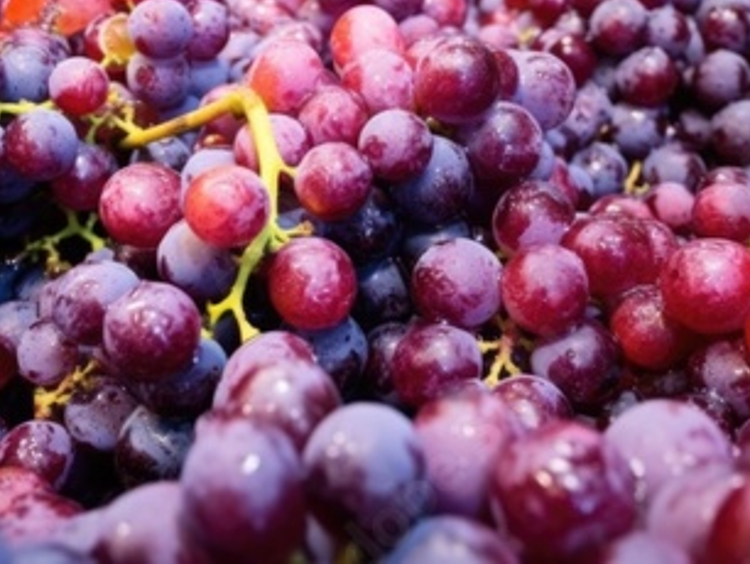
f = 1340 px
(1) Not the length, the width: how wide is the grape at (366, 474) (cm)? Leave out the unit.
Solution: 1.5
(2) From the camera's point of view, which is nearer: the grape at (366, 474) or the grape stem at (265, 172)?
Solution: grape
